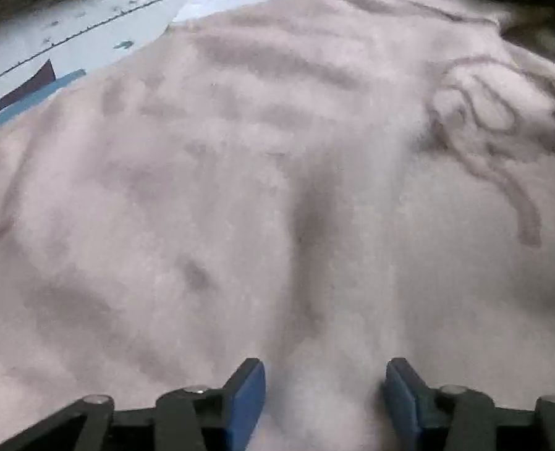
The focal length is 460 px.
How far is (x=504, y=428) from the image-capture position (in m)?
0.08

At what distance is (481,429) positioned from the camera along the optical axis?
0.252 feet

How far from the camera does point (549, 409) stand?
3.17 inches

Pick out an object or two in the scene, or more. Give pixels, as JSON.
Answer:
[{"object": "patterned play mat", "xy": [15, 44]}, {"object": "pink sweater", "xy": [261, 210]}]

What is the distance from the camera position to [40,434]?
78mm
